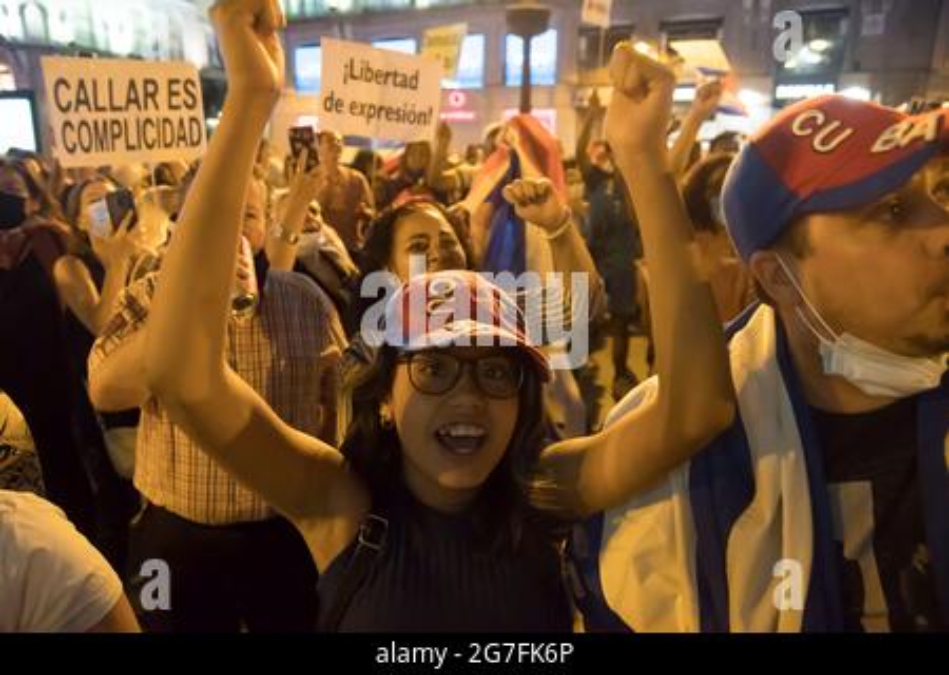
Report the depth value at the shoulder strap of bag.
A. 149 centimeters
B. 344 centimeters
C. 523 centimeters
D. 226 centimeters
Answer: A. 149 centimeters
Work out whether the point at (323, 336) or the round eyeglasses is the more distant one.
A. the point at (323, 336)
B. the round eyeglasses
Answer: A. the point at (323, 336)
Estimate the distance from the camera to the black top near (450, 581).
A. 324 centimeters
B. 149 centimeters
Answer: B. 149 centimeters
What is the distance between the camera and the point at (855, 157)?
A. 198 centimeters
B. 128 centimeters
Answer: B. 128 centimeters
